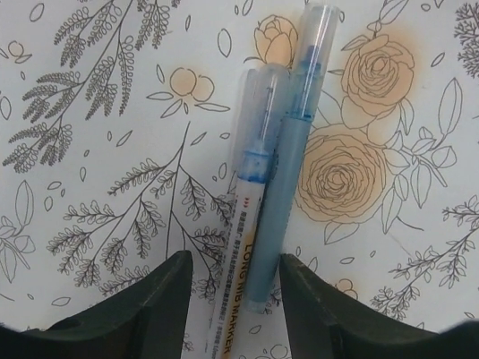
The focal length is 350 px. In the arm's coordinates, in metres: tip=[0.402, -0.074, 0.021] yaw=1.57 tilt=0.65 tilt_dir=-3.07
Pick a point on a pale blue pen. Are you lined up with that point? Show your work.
Pale blue pen: at (320, 17)
Spot straight below the gripper: (235, 259)
Gap right in the image ≈ 0.031 m
Gap up in the image ≈ 0.093 m
Image right, in the arm's axes = (cos(yaw), sin(yaw)) = (cos(1.57), sin(1.57)) = (0.001, 1.000)
Image up, in the arm's axes = (-sin(yaw), cos(yaw)) = (-1.000, 0.001)
Move = gap right × image right + gap up × image up = 0.031 × (0.001, 1.000) + 0.093 × (-1.000, 0.001) = (-0.093, 0.031) m
New position = tip + move = (0.402, -0.074) + (-0.093, 0.031) = (0.309, -0.043) m
Length of the move = √((-0.093)² + 0.031²) = 0.098 m
Lined up (within 0.02 m)? 0.098 ≥ 0.02, so no
